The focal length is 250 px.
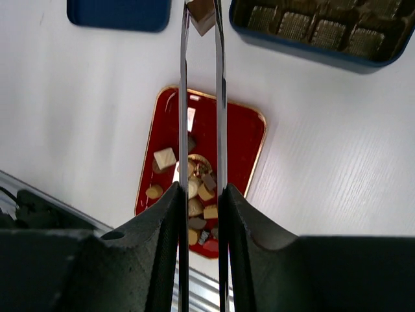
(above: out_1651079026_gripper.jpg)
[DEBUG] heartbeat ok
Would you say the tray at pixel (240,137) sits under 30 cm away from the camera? no
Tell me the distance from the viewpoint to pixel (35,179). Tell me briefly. 51.6 cm or so.
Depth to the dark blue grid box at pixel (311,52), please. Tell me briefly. Depth: 26.6 cm.
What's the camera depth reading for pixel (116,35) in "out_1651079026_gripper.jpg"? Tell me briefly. Roughly 39.7 cm from the viewpoint.
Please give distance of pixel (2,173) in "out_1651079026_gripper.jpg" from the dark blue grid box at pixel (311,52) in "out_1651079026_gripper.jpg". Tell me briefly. Looks like 63.5 cm.
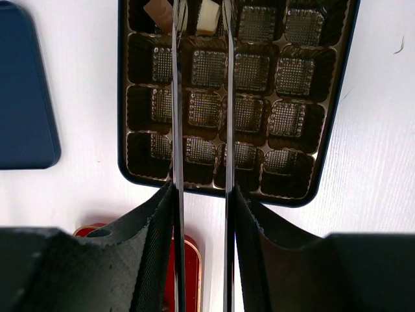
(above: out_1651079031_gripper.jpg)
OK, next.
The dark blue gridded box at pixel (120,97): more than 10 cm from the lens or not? yes
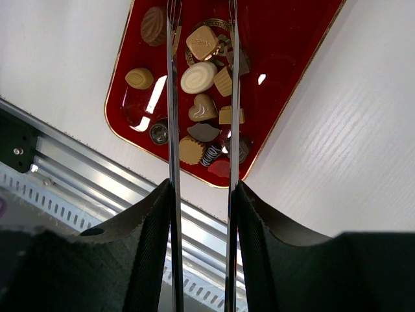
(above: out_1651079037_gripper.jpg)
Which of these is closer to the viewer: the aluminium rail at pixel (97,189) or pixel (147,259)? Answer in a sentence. Pixel (147,259) is nearer the lens.
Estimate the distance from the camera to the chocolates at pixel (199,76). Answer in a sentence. I'd say 23.7 cm.
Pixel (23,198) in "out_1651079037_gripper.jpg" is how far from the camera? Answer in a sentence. It's roughly 36.6 cm from the lens.
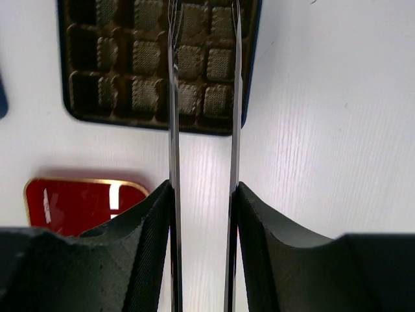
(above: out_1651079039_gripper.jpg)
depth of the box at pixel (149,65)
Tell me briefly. Approximately 24.7 cm.
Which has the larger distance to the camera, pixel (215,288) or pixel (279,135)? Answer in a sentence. Pixel (215,288) is deeper.
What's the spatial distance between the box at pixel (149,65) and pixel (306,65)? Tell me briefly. Just about 17.0 cm.
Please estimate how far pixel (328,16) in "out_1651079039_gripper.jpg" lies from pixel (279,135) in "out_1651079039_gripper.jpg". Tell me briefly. Around 13.4 cm, point to point.
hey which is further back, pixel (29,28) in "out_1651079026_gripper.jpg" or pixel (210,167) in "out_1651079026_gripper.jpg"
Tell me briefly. Probably pixel (29,28) in "out_1651079026_gripper.jpg".
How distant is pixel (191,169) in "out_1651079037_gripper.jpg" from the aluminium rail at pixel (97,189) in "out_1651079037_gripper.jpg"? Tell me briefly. Estimated: 14.3 cm.
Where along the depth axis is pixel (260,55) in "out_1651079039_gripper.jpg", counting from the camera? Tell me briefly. 27.9 cm from the camera.
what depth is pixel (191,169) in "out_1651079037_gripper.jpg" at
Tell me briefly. Roughly 26.7 cm from the viewpoint.
